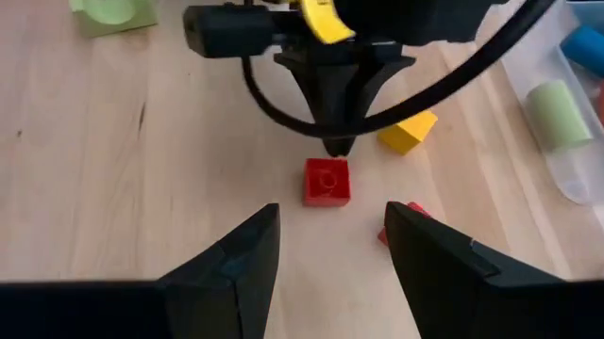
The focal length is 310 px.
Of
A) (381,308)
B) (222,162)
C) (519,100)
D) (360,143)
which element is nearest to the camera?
(381,308)

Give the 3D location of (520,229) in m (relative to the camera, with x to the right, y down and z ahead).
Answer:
(0.186, 0.051, 0.258)

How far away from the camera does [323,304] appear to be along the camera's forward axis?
0.218 meters

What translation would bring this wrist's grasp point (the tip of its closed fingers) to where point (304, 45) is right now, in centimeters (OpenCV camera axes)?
(-0.9, -8.5, 5.5)

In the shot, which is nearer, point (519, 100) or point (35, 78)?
point (35, 78)

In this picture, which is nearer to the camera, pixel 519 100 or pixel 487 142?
pixel 487 142

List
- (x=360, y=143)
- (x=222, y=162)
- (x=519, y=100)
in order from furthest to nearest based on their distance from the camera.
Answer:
(x=519, y=100)
(x=360, y=143)
(x=222, y=162)

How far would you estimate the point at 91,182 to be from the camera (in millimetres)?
227

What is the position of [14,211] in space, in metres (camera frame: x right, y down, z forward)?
(-0.201, 0.029, 0.214)

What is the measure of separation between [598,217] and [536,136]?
8.8 cm

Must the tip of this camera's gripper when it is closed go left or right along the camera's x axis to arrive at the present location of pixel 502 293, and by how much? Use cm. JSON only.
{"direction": "right", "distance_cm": 2.3}

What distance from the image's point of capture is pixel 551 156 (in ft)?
0.911

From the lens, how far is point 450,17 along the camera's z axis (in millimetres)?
125

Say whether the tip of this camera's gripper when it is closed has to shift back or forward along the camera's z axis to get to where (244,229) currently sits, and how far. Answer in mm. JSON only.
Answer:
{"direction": "back", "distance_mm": 26}

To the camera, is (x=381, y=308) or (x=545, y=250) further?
(x=545, y=250)

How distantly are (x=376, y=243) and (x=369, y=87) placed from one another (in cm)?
11.9

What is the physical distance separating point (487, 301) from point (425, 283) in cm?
2.3

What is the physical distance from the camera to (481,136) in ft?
0.940

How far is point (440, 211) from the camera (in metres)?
0.254

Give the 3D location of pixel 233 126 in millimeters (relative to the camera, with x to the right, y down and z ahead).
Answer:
(-57, -36, 258)

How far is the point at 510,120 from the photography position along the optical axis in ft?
0.976

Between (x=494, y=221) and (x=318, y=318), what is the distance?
16.8 centimetres

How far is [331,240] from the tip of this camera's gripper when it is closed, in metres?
0.131

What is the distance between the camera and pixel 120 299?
0.035 meters

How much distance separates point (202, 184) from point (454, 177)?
21.3 centimetres

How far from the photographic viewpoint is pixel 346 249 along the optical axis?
234mm

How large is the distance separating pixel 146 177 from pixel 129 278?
7.3cm
